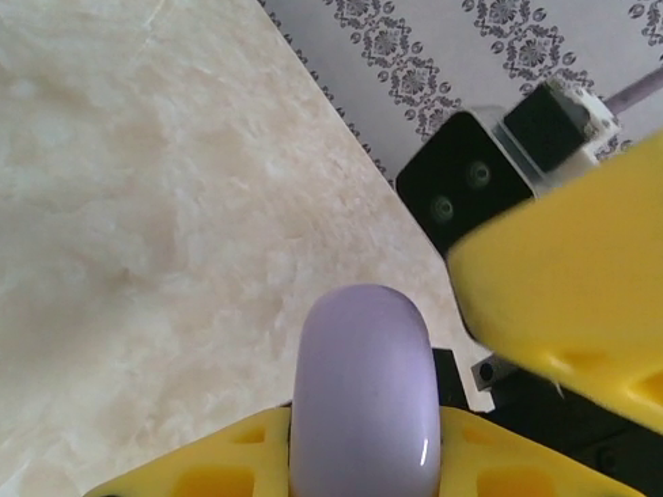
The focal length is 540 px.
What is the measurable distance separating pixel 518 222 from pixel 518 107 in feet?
0.340

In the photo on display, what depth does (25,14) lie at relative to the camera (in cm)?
35.7

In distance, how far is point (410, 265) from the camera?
1.885 ft

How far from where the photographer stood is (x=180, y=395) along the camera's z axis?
11.86 inches

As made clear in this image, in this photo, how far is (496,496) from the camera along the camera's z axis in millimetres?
69

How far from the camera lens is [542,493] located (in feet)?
0.217

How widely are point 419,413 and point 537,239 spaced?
2.8 cm

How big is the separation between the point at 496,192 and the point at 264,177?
32.1 centimetres

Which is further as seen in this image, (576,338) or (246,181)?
(246,181)

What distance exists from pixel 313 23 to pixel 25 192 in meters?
0.494

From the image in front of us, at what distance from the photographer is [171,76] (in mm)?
437

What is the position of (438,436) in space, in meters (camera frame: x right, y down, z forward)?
(0.014, 0.024, 0.068)

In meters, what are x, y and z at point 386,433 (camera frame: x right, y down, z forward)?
(0.007, 0.022, 0.064)

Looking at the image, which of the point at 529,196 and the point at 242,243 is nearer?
the point at 529,196

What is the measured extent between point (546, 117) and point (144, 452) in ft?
0.789

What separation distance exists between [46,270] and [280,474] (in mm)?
257

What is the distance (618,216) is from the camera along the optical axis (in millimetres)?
68

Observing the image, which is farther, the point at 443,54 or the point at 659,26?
the point at 443,54

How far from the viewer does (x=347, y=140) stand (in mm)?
611

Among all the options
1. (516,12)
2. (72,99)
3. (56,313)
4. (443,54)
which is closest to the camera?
(56,313)

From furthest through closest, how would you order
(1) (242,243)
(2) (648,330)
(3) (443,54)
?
(3) (443,54)
(1) (242,243)
(2) (648,330)

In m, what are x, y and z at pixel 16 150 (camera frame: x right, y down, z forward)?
(-0.175, -0.055, 0.304)

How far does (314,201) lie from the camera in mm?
499
